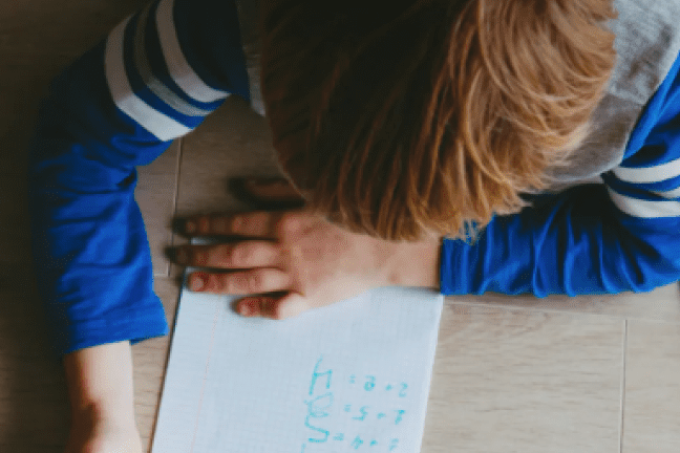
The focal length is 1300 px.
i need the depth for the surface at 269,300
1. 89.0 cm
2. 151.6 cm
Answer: 1. 89.0 cm
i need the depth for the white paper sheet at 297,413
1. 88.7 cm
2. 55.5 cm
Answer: 1. 88.7 cm
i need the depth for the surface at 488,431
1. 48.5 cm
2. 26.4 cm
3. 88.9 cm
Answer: 3. 88.9 cm
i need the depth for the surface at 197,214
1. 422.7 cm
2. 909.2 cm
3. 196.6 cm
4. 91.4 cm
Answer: 4. 91.4 cm
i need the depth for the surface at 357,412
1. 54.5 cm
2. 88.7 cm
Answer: 2. 88.7 cm
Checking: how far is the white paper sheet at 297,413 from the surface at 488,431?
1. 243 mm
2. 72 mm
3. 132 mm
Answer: 3. 132 mm
